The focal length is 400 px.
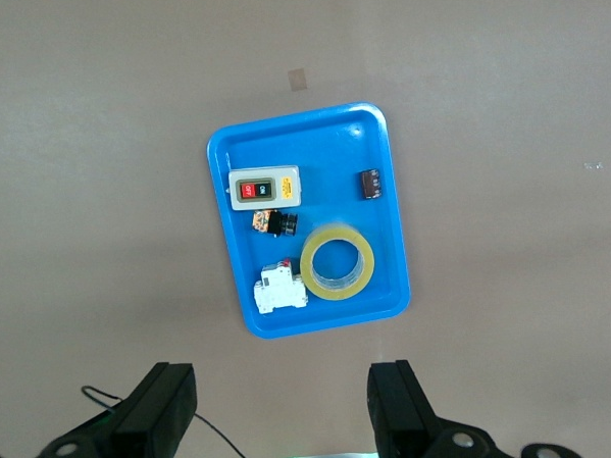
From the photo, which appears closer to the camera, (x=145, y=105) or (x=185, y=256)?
(x=145, y=105)

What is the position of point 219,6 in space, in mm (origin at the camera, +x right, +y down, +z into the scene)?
(-123, -318, 565)

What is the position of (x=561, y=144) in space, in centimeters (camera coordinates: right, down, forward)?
(39.5, -13.1, 60.6)

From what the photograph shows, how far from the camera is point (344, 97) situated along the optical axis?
0.590m

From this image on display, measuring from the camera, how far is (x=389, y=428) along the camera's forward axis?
0.146 metres

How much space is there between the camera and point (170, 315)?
649 mm

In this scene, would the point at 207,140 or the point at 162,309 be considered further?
the point at 162,309

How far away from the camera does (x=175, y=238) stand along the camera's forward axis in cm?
62.6

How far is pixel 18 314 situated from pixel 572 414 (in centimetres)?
96.8

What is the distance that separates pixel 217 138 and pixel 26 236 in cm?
35.0

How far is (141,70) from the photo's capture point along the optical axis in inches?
22.83

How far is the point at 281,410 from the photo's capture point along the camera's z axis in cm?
68.4

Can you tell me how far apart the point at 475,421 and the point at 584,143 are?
50.1cm

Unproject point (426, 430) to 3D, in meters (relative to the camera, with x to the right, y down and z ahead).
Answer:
(0.044, 0.073, 0.142)

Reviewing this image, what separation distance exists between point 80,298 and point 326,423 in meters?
0.469

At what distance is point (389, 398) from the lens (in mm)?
165

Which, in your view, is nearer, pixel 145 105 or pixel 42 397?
pixel 145 105

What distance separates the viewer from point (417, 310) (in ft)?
2.145

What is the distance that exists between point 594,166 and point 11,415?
41.43 inches

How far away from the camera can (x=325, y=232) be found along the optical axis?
0.583 m

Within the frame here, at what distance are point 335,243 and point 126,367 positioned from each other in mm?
411
